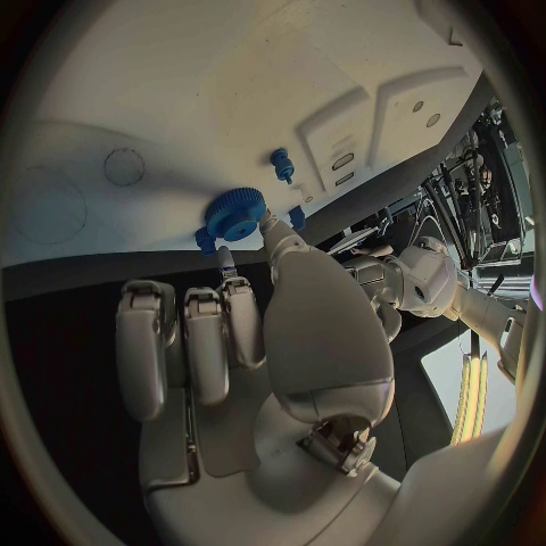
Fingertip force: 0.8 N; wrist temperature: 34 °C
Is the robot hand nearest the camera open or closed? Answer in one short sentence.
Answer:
It is partly closed, with the thumb and a finger pinching.
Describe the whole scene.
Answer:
A silver robotic hand reaches toward a pale work surface where there are several blue parts, including a toothed wheel. Another pale robotic arm or hand is visible on the right, with equipment and a bright light in the background. The view is through a round, wide-angle lens with dark corners.
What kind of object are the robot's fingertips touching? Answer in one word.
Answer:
Gear
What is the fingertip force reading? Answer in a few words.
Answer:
0.8 N
Tell me the distance from the viewpoint to the gear at <236, 212>. Reply in plain English.
Answer:
I'd estimate 5.0 inches.
